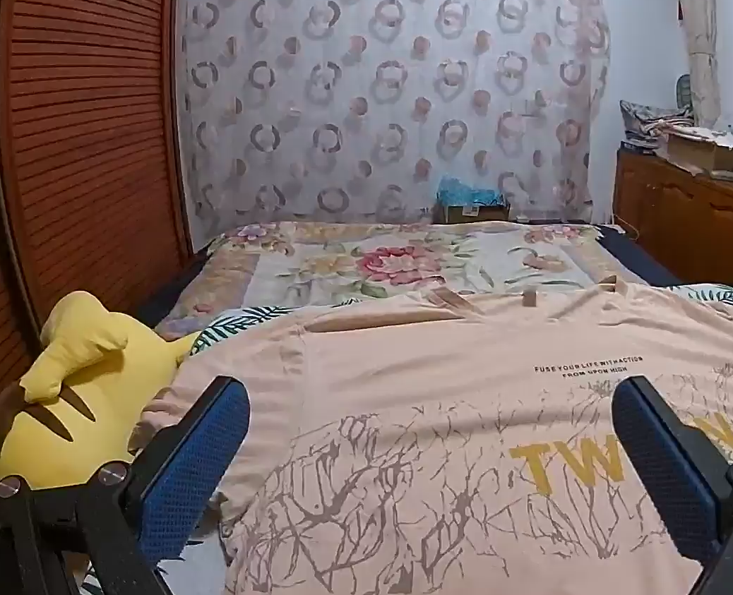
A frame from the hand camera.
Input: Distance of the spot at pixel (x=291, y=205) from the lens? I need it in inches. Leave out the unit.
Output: 85.9
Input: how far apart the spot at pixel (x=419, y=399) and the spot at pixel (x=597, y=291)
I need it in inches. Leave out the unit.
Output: 10.8
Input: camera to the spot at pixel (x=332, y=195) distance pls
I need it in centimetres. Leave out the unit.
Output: 215.4
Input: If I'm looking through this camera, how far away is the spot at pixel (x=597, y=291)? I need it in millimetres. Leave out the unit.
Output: 453
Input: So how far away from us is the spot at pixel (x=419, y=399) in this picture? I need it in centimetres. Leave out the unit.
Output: 32.1
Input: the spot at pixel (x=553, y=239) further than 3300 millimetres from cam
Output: No.
